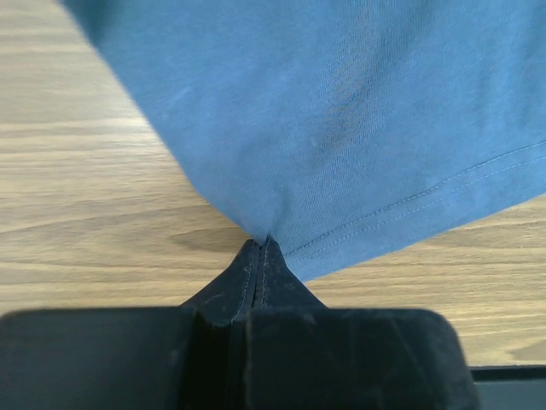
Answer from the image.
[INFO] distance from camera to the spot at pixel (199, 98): 12 centimeters
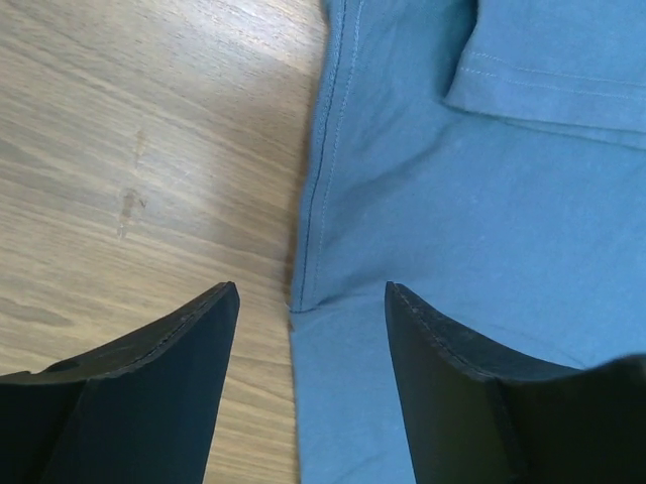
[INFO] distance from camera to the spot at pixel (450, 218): 19 centimeters
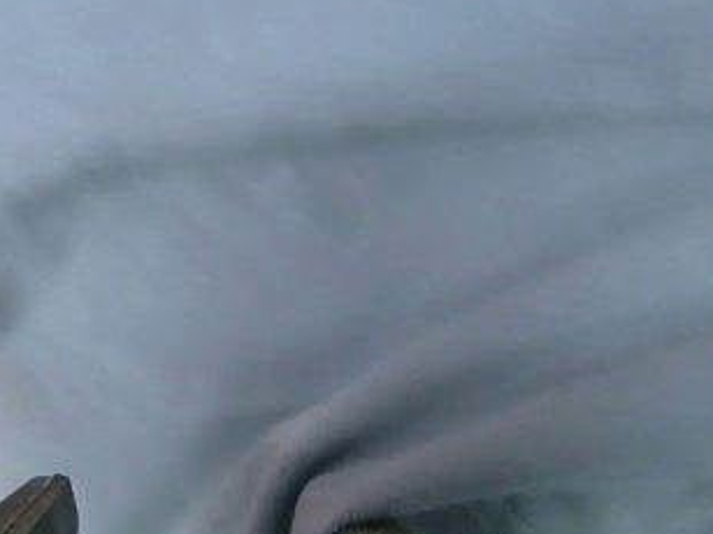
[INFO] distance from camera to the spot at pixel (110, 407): 18 centimeters
